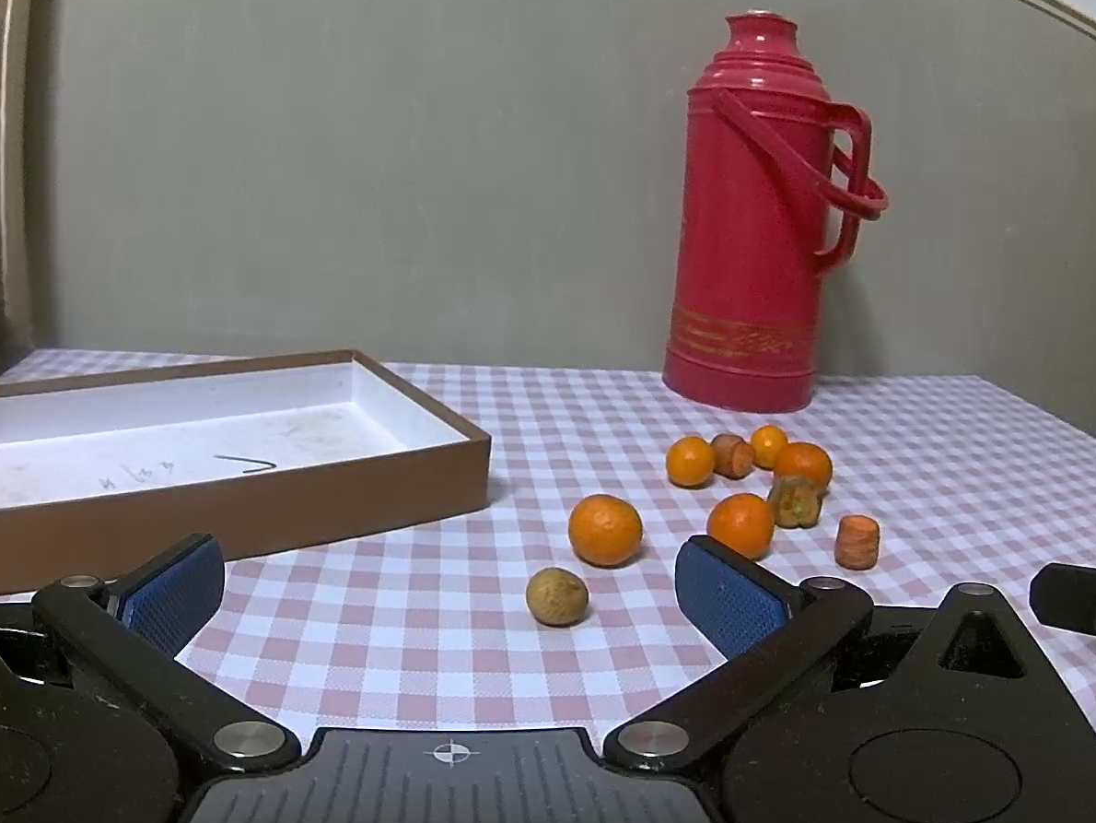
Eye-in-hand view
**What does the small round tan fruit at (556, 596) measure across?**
That'd be about 0.028 meters.

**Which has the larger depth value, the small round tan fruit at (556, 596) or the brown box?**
The brown box, it's more distant.

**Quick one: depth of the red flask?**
I'd estimate 0.518 meters.

